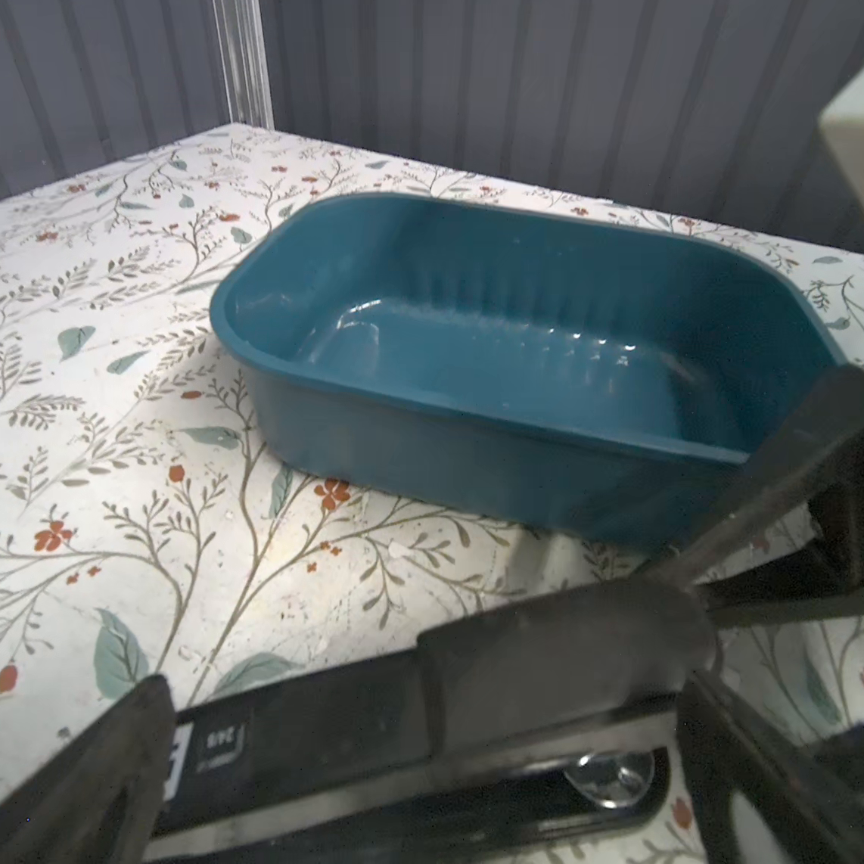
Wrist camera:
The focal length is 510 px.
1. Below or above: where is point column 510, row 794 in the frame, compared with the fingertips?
Point column 510, row 794 appears below the fingertips in the frame.
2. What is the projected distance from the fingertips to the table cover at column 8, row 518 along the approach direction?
About 10.1 centimetres, forward only.
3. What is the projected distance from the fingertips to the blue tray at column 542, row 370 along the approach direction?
About 19.7 centimetres, forward only.
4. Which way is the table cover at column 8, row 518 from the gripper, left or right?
From what I can see, left.
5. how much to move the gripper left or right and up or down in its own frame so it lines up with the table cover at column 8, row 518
You'd move 16.1 centimetres to the left and 3.7 centimetres down.
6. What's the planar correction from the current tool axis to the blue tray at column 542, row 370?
The in-plane displacement from the gripper axis to the blue tray at column 542, row 370 amounts to 6.8 centimetres to the right and 2.0 centimetres down.
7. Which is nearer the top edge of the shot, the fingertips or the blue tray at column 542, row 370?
The blue tray at column 542, row 370 is nearer the top of the shot than the fingertips.
